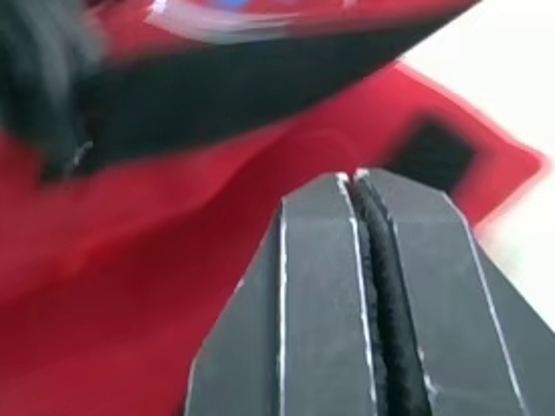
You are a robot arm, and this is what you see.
From the lens, the surface at (513, 299) is about 69 mm away.
The camera is separated from the surface at (172, 57) by 171 mm.
The camera sees the surface at (91, 37) at a depth of 184 mm.
The estimated depth of the surface at (303, 384) from the camera is 61 mm.
The estimated depth of the surface at (33, 25) from the camera is 180 mm.
Of the surface at (479, 209) and the surface at (340, 285), the one in front from the camera's view is the surface at (340, 285).
The distance from the surface at (479, 209) to the surface at (91, 37) is 122 mm.
